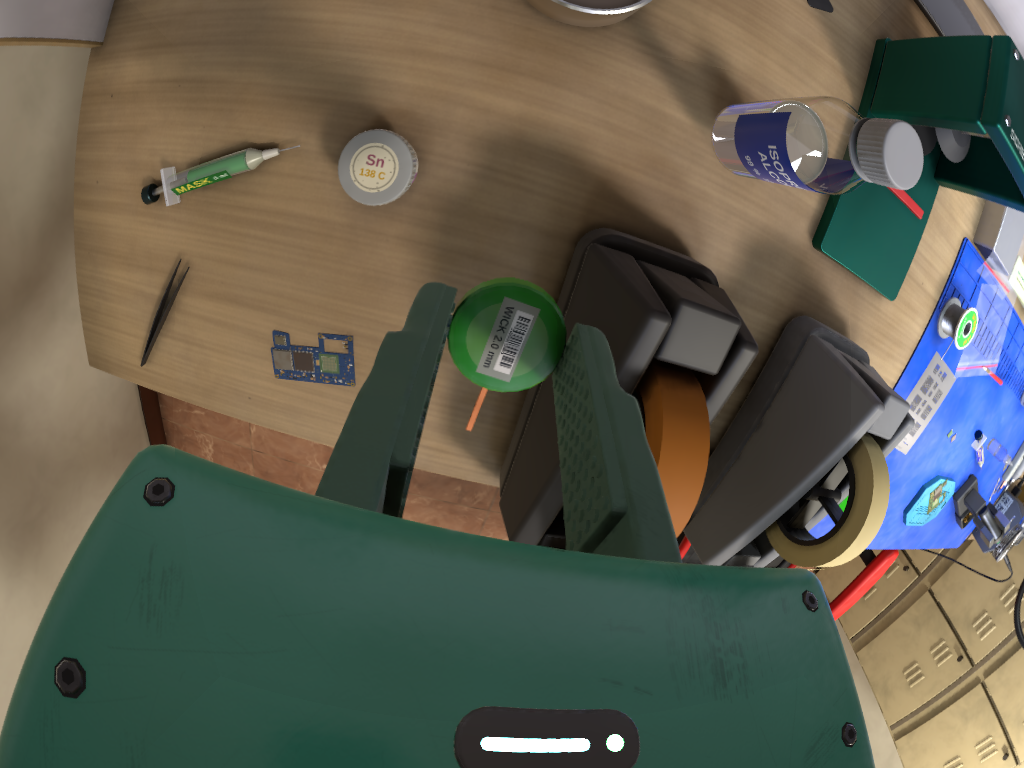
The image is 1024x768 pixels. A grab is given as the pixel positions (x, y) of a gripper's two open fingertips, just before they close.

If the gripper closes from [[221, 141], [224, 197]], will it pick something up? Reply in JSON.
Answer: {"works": true}

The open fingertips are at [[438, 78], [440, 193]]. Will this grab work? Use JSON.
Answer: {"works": false, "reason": "slips"}

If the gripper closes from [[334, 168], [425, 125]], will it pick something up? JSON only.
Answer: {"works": true}

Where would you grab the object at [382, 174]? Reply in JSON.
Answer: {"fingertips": [[383, 114], [389, 217]]}

